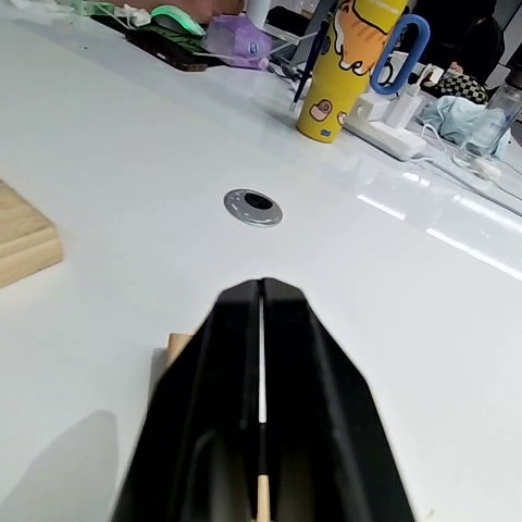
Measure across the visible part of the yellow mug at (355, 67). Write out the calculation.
True size ≈ 12.7 cm
Endpoints: (320, 52), (400, 87)
Size in pixels = √((400 - 320)² + (87 - 52)²) = 87 px
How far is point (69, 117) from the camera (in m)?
0.327
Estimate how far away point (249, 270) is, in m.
0.246
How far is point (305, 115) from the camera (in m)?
0.505
